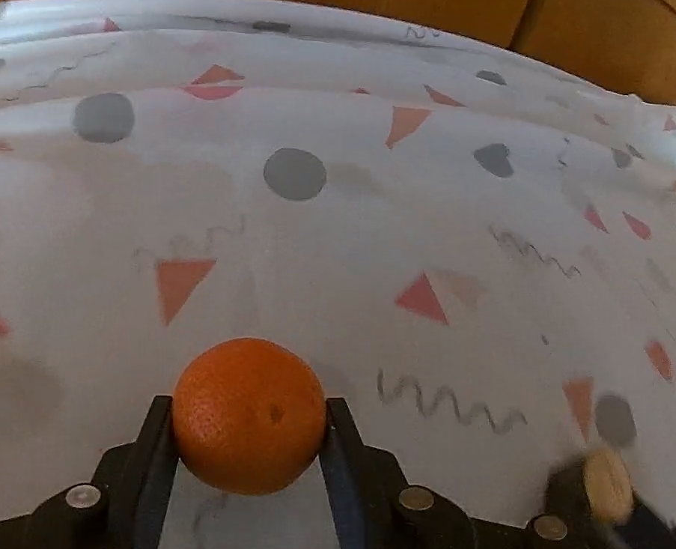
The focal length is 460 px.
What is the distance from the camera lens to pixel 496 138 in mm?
273

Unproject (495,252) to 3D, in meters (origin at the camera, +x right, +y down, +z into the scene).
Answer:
(0.084, -0.012, 0.234)

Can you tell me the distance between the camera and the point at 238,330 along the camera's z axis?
0.163m

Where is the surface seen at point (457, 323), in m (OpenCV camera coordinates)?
(0.054, 0.021, 0.199)

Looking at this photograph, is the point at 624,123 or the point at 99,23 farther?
the point at 624,123

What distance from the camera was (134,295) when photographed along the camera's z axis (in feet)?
0.515

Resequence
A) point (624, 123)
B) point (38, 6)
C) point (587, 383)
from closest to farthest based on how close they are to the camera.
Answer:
1. point (587, 383)
2. point (38, 6)
3. point (624, 123)

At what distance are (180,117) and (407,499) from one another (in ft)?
0.643

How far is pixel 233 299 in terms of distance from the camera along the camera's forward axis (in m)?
0.170

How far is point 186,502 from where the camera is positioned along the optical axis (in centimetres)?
11.9

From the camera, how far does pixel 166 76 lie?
0.788ft

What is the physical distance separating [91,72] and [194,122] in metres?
0.092

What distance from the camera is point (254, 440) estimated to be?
3.59 inches

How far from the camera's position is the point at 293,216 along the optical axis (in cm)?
20.7

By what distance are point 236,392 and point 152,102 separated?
166 millimetres

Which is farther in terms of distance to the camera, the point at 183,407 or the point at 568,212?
the point at 568,212

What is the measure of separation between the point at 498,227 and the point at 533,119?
149 millimetres

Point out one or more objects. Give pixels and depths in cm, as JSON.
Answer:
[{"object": "patterned cloth", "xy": [326, 231], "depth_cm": 20.7}, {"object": "orange", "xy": [251, 433], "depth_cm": 9.1}]
